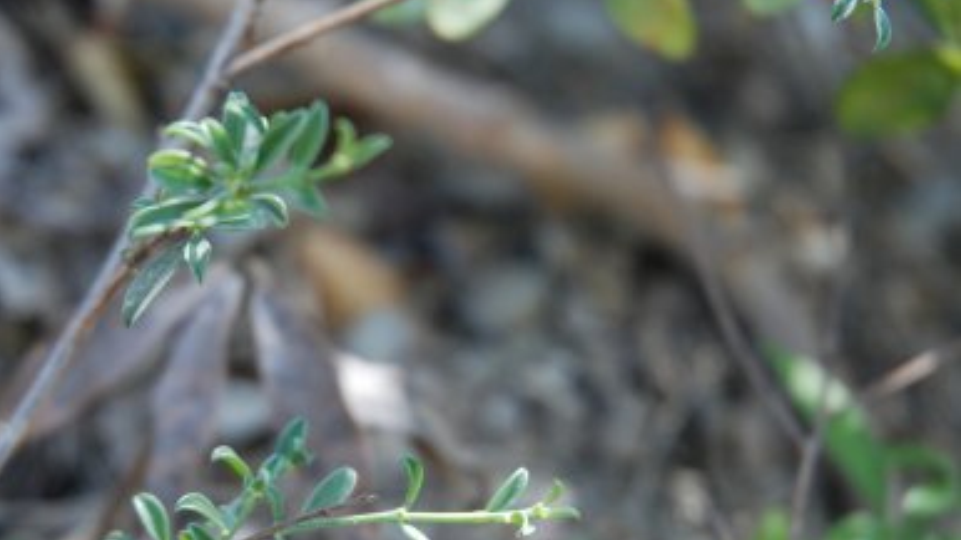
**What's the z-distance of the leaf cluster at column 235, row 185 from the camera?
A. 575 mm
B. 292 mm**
B.

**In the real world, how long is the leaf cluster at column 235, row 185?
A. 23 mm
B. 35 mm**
B.

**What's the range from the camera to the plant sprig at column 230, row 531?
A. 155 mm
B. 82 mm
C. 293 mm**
C.

